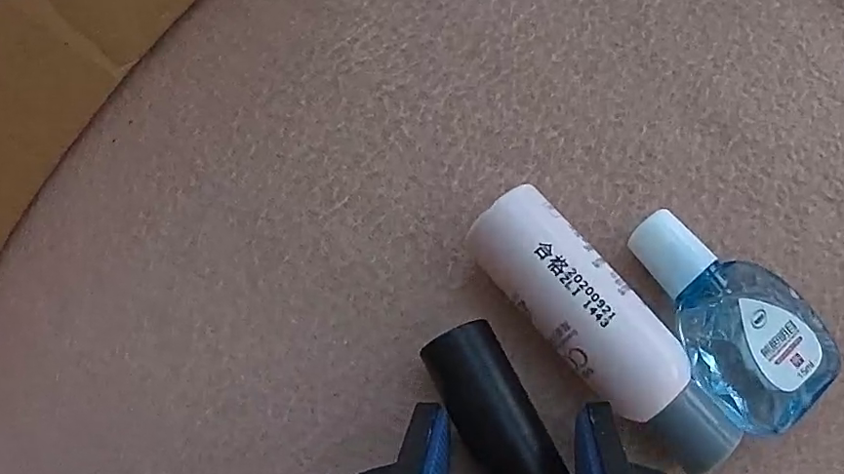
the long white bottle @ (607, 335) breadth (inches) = 0.8
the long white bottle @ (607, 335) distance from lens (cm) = 11.6
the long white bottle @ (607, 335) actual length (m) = 0.071
